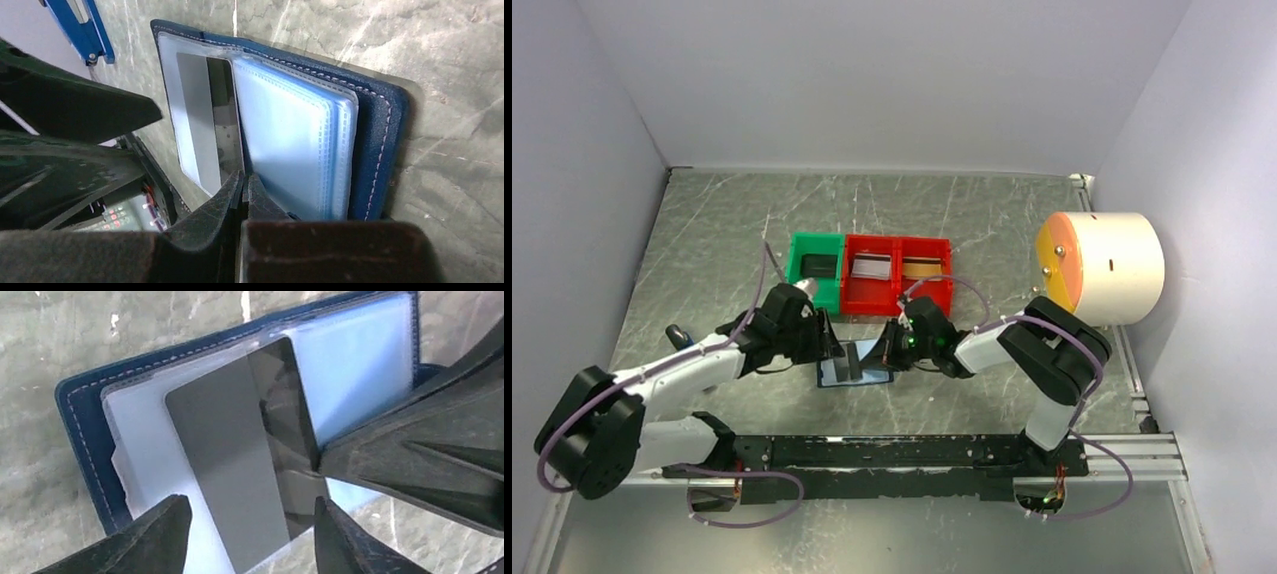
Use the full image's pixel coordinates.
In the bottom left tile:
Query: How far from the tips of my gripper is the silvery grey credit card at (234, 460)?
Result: 1.4 inches
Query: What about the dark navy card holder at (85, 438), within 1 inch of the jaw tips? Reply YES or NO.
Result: NO
